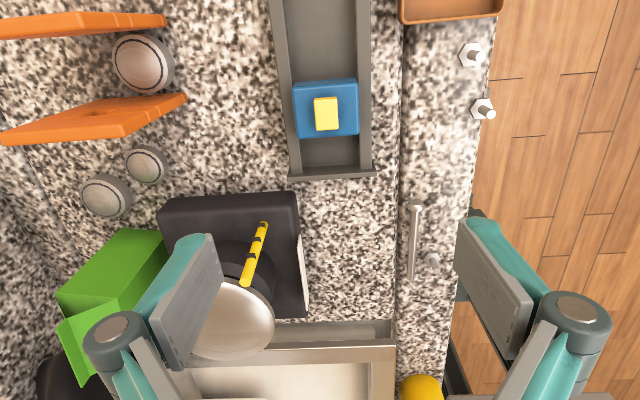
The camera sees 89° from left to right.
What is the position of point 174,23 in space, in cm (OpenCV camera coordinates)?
(-15.7, -19.1, 35.5)

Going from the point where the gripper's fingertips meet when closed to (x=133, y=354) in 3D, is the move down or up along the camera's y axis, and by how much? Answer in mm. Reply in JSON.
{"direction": "down", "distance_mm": 22}

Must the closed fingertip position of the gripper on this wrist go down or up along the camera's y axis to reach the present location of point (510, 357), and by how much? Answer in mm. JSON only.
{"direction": "down", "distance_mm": 27}

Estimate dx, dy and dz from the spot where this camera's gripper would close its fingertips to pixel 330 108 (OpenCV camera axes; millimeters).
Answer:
(5, -114, 200)

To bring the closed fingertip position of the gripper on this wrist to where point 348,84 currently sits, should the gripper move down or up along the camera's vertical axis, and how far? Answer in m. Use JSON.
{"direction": "up", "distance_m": 0.138}

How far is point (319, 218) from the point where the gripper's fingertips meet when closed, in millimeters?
334

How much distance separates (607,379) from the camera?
6.678 ft

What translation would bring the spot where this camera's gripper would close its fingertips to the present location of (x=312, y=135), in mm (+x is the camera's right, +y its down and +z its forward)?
(-14, -91, 227)

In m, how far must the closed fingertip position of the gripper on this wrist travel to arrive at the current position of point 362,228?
0.346

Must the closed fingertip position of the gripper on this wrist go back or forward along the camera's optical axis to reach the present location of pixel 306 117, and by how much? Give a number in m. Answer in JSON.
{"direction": "forward", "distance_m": 0.217}

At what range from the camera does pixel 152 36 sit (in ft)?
1.184

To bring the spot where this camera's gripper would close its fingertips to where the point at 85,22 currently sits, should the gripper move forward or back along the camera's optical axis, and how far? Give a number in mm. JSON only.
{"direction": "forward", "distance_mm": 100}

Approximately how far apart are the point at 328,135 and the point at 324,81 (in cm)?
5.8

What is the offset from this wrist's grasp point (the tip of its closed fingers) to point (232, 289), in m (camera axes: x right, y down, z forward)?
(-0.099, 0.075, 0.213)

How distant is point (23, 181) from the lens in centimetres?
45.3

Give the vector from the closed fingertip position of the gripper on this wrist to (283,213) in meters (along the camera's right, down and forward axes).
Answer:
(-0.051, -0.003, 0.273)

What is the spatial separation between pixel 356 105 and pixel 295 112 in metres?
0.065

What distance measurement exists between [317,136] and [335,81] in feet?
0.199

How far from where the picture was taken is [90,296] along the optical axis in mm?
367

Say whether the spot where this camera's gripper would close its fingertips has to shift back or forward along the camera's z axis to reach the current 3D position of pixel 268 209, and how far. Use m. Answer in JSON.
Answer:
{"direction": "forward", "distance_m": 0.273}
